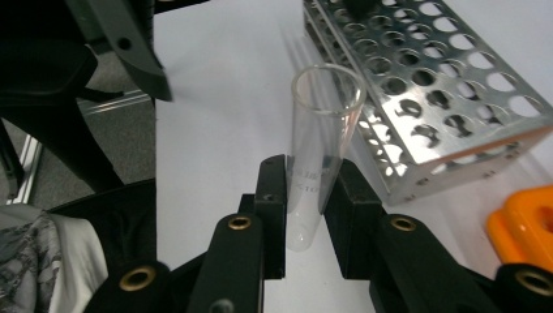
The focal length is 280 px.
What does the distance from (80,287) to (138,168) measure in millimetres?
835

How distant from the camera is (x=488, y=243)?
214mm

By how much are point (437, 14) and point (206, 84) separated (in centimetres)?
24.3

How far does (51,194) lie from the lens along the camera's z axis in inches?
42.58

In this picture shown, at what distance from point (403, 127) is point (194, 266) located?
16.8cm

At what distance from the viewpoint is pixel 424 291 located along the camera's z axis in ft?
0.153

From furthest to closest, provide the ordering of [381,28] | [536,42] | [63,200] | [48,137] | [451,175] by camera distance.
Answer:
1. [63,200]
2. [48,137]
3. [536,42]
4. [381,28]
5. [451,175]

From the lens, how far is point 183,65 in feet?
1.173

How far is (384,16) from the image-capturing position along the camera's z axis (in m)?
0.247

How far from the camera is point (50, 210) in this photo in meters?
0.496

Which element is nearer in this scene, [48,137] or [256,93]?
[256,93]

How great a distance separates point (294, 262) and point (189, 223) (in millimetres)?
98

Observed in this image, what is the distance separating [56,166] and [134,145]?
0.336m

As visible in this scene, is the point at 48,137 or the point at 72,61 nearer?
the point at 72,61

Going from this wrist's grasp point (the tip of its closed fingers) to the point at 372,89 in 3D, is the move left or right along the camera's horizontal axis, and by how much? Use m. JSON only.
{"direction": "right", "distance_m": 0.062}

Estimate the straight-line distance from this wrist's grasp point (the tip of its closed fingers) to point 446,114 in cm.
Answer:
13.5

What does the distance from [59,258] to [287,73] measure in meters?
0.333

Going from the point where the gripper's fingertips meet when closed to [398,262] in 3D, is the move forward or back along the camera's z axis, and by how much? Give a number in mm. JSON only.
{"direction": "back", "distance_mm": 57}

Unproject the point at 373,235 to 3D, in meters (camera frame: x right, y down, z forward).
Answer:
(0.024, 0.020, 0.070)

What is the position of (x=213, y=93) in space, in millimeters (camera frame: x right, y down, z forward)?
(-73, -73, 328)

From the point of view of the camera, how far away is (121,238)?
1.184ft

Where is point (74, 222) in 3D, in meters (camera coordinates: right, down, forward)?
(-0.263, 0.086, 0.367)

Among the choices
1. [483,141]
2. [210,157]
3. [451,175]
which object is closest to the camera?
[483,141]

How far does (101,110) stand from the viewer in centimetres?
125.8

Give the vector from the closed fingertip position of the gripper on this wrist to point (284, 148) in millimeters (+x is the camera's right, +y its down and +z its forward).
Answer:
(0, -15, 167)

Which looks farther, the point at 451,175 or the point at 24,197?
the point at 24,197

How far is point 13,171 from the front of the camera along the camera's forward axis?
1.066 meters
